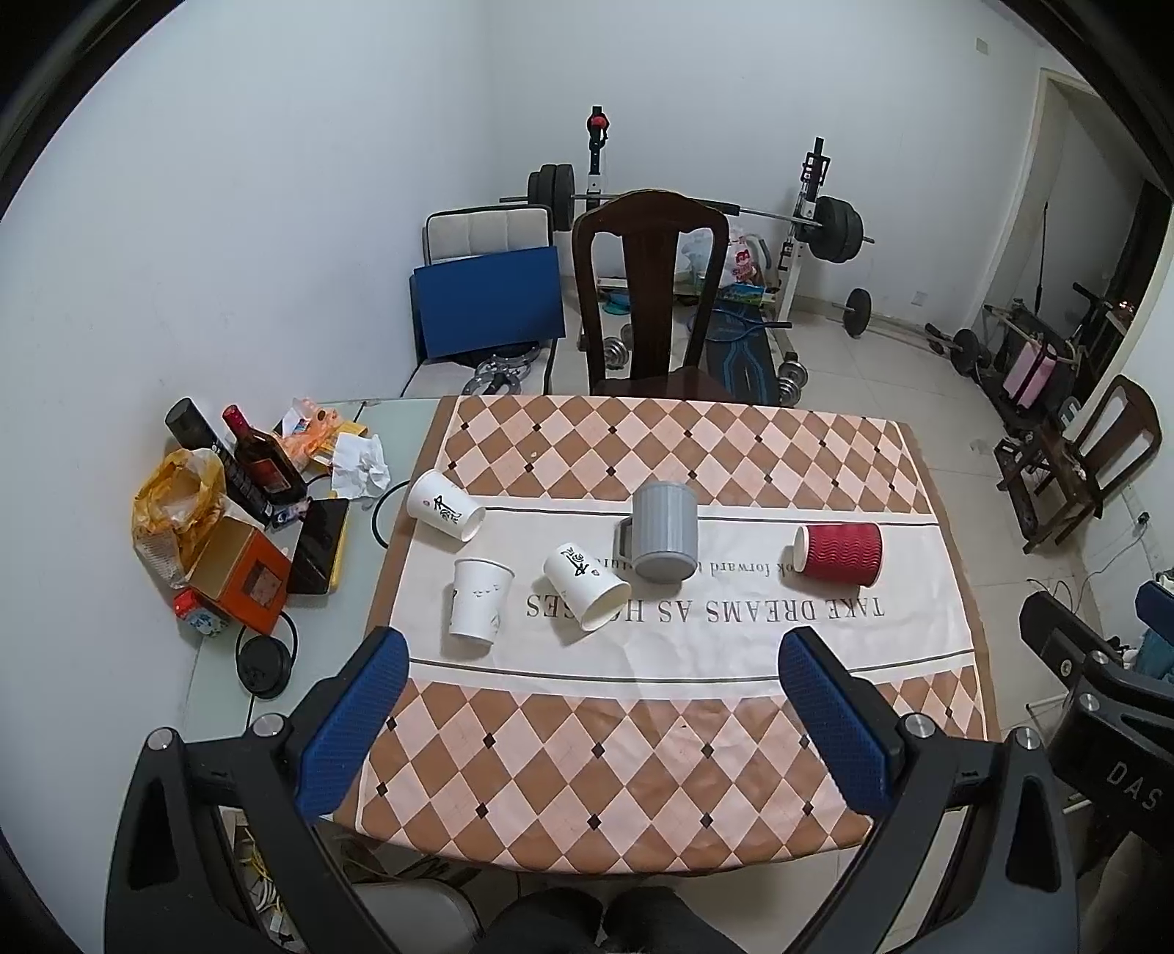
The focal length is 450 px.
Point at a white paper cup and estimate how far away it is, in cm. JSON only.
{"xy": [588, 588], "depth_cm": 43.2}
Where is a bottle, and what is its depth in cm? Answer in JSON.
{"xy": [258, 452], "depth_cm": 47.9}
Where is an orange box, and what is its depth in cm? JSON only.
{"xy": [238, 571], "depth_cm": 38.3}
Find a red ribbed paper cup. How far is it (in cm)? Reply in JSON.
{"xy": [829, 551], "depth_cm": 45.4}
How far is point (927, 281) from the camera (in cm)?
181.2
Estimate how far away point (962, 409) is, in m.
1.738
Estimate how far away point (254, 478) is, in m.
0.496
